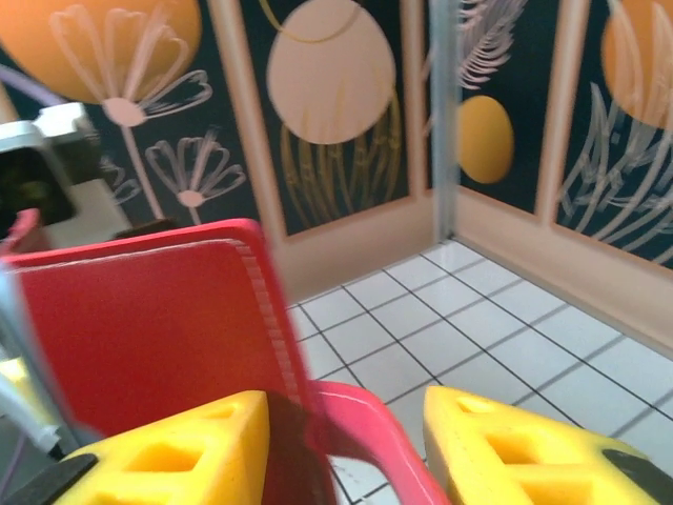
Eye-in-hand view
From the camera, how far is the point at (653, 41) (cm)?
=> 52.9 centimeters.
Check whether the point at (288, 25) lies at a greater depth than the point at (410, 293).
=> No.
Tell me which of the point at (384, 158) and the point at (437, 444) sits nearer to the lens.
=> The point at (437, 444).
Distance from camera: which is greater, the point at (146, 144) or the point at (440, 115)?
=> The point at (440, 115).
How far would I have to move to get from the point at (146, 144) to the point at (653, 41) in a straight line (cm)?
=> 73.4 centimeters.
